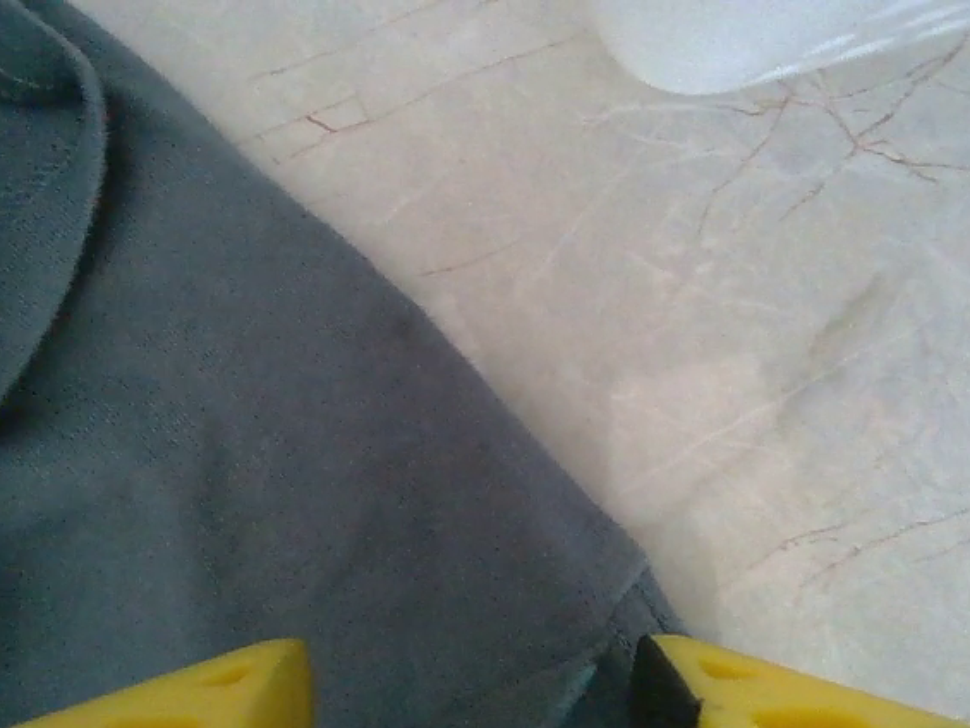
the cloth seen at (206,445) separation from fingertips: 54 mm.
